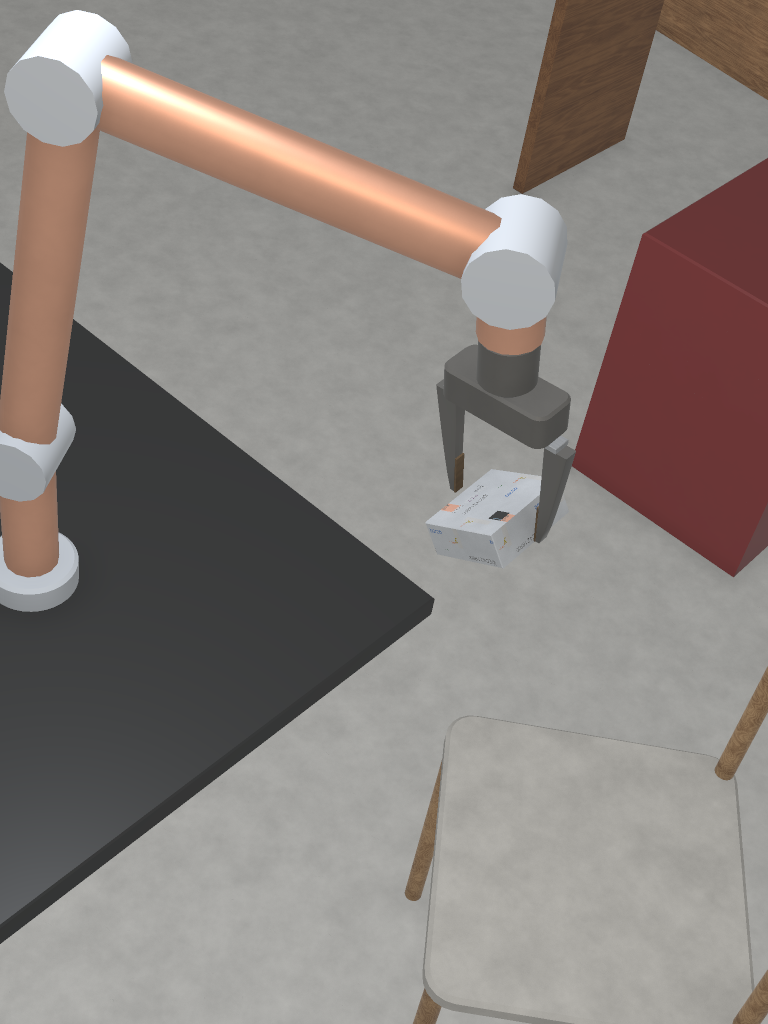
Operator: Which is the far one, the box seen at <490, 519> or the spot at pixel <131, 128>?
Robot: box seen at <490, 519>
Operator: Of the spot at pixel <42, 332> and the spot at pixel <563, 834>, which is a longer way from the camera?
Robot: spot at pixel <563, 834>
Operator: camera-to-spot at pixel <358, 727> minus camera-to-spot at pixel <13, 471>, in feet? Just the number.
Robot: 4.0
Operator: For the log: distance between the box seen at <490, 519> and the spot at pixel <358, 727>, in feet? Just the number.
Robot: 4.5
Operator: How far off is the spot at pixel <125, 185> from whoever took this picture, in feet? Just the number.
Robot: 12.0
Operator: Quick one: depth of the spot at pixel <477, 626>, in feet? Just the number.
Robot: 9.1
